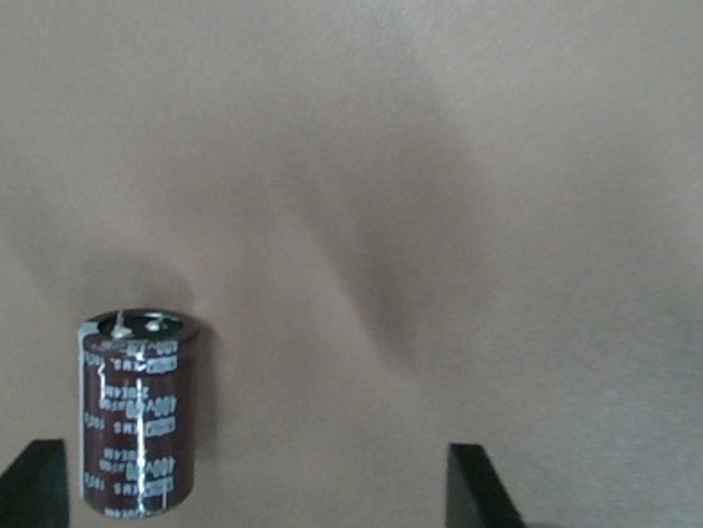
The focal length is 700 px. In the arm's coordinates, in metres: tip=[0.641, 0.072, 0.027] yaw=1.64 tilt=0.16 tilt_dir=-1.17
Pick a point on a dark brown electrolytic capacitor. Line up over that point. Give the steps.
Dark brown electrolytic capacitor: pixel (140, 353)
Where the gripper would land: (279, 429)
Error right in the picture ≈ -0.030 m
Error up in the picture ≈ 0.029 m
Picture right, in the arm's axes = (cos(yaw), sin(yaw)) = (cos(1.64), sin(1.64)) = (-0.069, 0.998)
Picture up, in the arm's axes = (-sin(yaw), cos(yaw)) = (-0.998, -0.069)
Move = error right × picture right + error up × picture up = -0.030 × (-0.069, 0.998) + 0.029 × (-0.998, -0.069) = (-0.027, -0.032) m
Target = tip + move = (0.641, 0.072) + (-0.027, -0.032) = (0.614, 0.040) m
Length of the move = √((-0.027)² + (-0.032)²) = 0.042 m
Lined up already (within 0.02 m)? 0.042 ≥ 0.02, so no
